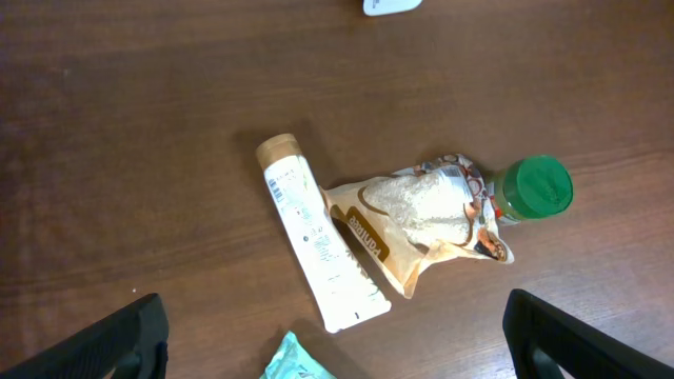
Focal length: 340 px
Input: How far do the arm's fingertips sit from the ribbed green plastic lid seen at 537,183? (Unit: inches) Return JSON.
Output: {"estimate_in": 13.2}
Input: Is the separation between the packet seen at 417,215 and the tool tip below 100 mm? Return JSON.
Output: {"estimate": false}
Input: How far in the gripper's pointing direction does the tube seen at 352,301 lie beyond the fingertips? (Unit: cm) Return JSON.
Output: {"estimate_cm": 18.3}
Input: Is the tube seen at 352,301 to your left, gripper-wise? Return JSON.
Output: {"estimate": false}
